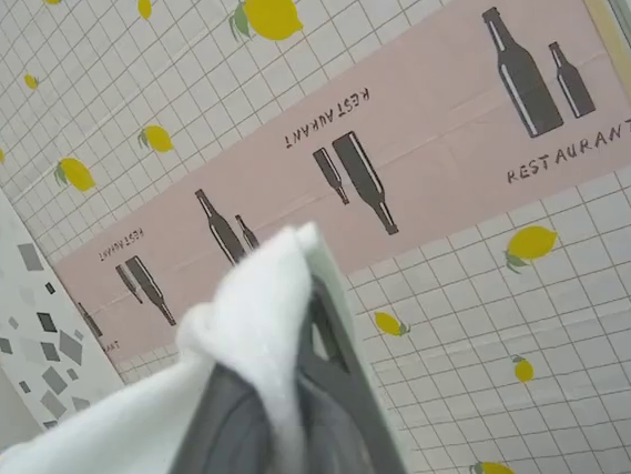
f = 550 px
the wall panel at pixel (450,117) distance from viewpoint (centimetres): 83
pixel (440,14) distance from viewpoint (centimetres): 79
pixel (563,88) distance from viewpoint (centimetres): 76
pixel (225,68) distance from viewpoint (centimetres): 95
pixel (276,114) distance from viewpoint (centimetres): 94
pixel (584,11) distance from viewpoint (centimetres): 72
